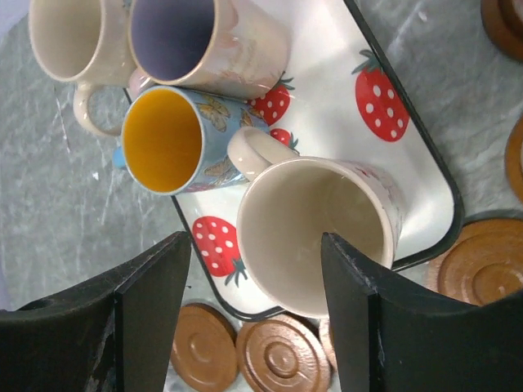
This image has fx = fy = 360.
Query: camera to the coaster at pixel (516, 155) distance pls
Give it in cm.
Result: 25.2 cm
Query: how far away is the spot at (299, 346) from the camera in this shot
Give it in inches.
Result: 14.1 in
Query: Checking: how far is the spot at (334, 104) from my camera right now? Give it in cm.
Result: 32.1 cm
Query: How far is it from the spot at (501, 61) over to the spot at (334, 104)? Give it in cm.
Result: 13.0 cm
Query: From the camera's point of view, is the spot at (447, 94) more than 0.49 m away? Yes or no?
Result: No
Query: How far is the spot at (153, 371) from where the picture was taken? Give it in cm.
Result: 10.5 cm
